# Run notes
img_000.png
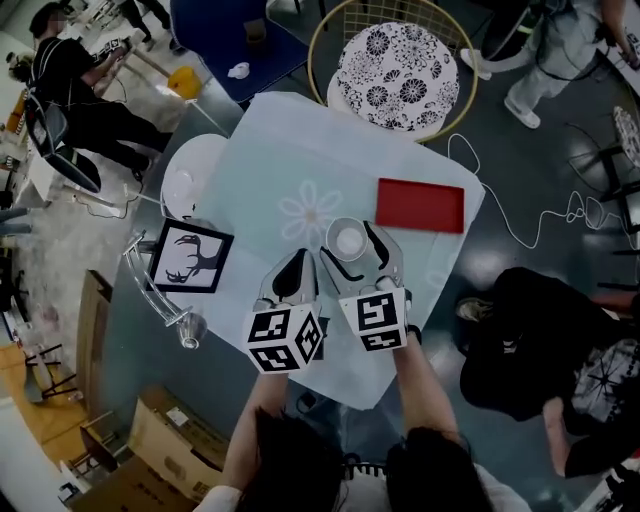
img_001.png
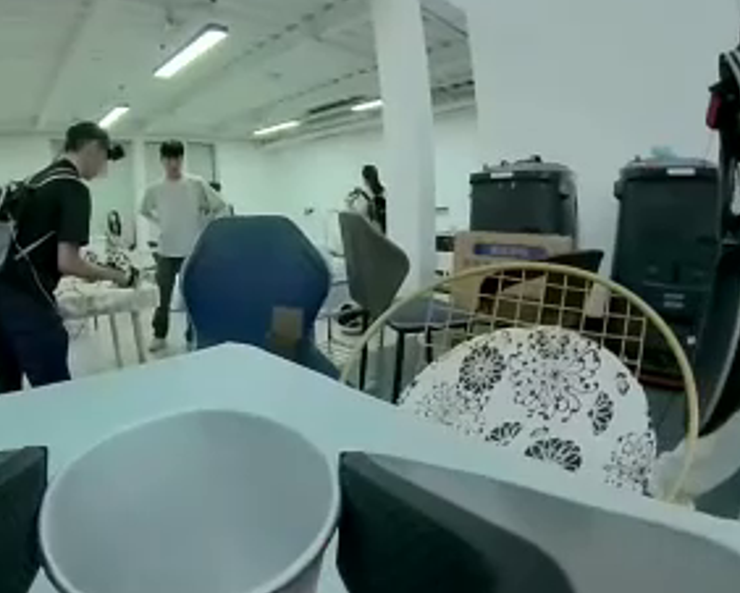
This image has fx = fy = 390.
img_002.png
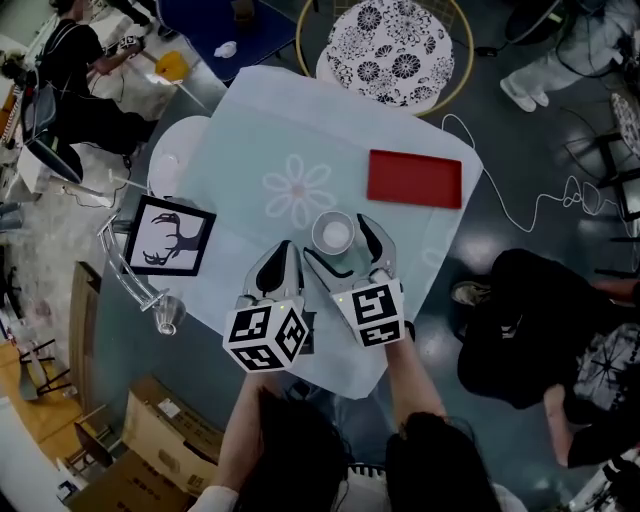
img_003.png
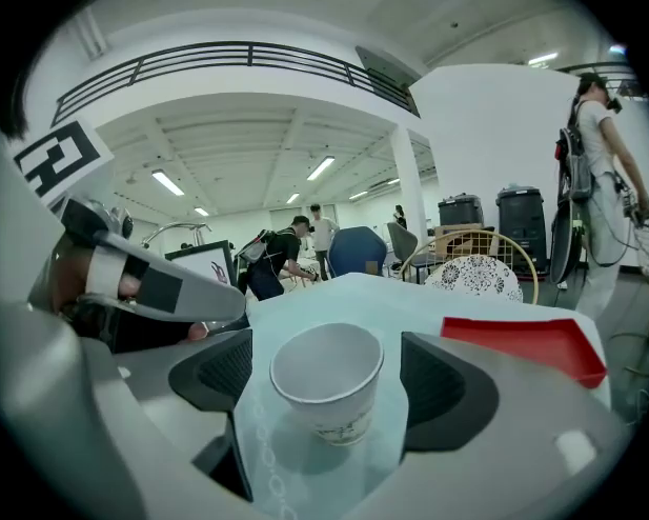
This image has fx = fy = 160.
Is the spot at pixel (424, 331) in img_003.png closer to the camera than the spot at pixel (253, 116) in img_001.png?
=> Yes.
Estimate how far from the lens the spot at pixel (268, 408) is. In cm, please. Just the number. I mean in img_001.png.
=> 37
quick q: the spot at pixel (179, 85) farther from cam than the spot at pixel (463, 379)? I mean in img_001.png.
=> Yes.
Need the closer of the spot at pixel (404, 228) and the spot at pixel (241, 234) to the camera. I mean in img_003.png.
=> spot at pixel (404, 228)
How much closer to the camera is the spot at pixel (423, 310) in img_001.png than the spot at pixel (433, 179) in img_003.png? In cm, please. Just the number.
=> 243
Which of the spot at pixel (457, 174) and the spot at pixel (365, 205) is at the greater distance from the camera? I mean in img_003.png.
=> spot at pixel (365, 205)
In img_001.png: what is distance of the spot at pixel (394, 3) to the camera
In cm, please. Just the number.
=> 224
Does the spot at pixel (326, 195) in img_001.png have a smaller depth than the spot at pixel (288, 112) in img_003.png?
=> No.
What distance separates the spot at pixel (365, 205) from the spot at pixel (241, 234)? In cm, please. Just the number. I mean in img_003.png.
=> 442
